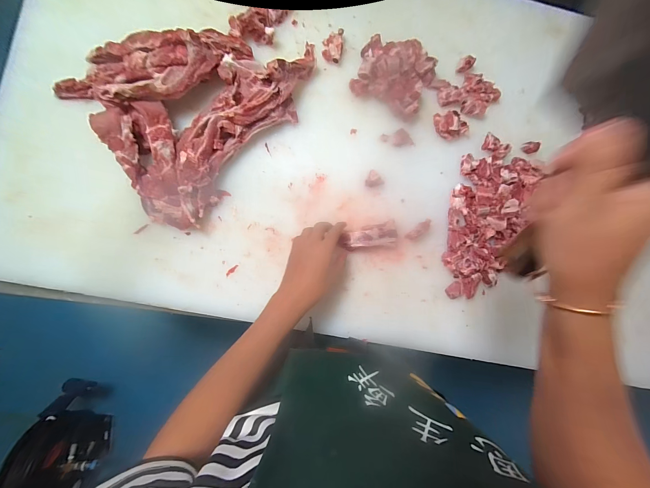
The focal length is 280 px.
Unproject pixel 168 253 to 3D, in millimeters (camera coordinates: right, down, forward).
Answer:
(-284, 17, 506)

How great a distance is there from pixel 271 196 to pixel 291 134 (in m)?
0.127

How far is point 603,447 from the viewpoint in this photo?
228 mm

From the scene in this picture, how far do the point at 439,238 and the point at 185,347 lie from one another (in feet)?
4.292

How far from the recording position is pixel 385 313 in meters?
0.550

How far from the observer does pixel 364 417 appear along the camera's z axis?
220 millimetres

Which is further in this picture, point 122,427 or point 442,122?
point 122,427

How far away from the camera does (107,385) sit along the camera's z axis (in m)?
1.131

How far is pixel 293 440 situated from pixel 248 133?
0.478m

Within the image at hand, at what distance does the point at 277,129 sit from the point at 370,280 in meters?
0.340

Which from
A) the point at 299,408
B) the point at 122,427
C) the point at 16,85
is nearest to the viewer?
the point at 299,408

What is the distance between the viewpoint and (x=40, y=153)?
1.478 feet

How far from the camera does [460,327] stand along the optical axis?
55.5 cm

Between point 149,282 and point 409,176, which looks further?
point 409,176

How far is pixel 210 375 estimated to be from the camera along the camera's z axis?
346mm

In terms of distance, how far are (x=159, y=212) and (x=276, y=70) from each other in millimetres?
320

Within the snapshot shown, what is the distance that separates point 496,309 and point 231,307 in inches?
20.12

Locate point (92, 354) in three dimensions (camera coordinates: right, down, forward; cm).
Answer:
(-98.3, 46.6, 118.0)

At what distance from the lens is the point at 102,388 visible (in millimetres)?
1089

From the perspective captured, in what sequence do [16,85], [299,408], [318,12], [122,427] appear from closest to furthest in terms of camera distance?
[299,408] → [16,85] → [318,12] → [122,427]

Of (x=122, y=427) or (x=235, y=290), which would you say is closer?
(x=235, y=290)

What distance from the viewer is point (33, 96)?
0.453 m

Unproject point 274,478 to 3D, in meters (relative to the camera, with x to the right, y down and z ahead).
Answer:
(-0.029, 0.134, 0.160)
